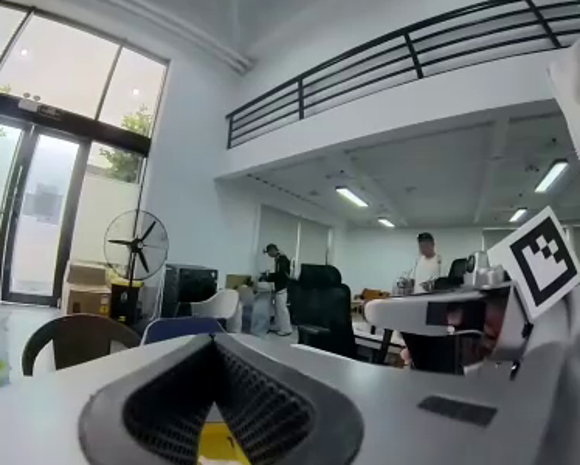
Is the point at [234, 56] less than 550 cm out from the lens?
Yes.
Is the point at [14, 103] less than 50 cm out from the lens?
No.
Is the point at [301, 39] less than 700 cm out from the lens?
Yes.
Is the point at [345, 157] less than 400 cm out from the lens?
Yes.
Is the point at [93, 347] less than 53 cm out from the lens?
No.
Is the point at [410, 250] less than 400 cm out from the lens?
No.
